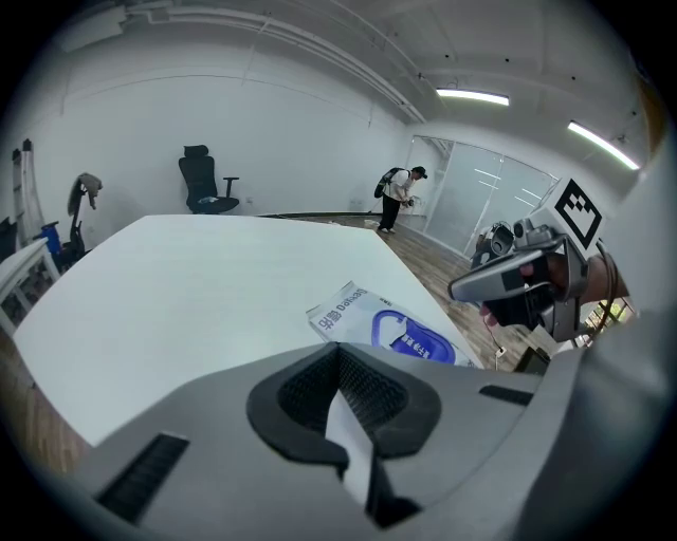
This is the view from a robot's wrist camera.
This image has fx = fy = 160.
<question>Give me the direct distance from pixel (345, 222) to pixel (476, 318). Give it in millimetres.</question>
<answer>Close to 2824 millimetres.</answer>
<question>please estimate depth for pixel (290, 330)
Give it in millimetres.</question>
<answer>I'd estimate 185 millimetres.</answer>
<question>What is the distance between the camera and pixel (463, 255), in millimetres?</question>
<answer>It's roughly 3136 millimetres from the lens.</answer>
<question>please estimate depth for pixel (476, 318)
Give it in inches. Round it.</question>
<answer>The depth is 59 inches.</answer>
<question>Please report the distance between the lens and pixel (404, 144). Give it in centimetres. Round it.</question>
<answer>Looks like 353 centimetres.</answer>
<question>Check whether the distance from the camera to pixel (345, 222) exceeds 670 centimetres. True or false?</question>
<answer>False.</answer>
